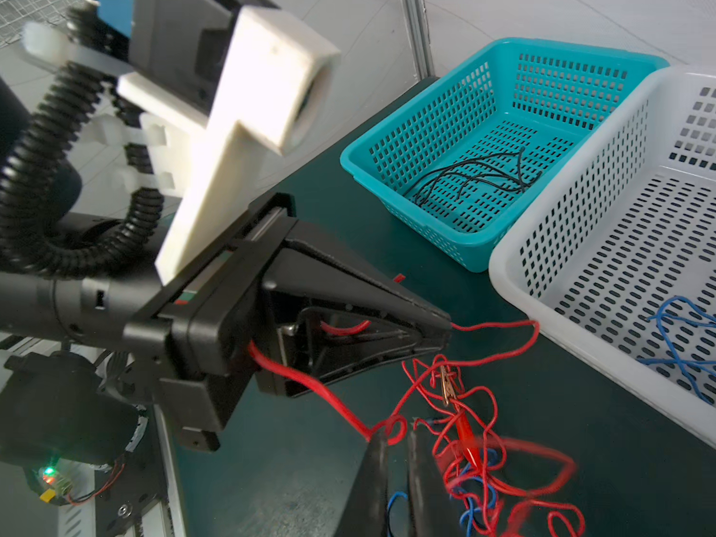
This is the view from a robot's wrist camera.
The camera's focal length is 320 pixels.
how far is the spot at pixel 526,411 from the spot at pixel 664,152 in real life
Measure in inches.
13.7 inches
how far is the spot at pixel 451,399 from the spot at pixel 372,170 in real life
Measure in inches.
12.4 inches
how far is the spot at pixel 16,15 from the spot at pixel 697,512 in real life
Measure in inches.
32.4 inches
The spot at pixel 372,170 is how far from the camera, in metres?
0.477 metres
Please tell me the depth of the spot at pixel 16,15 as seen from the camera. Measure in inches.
17.2 inches
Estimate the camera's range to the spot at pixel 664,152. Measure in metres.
0.352 metres
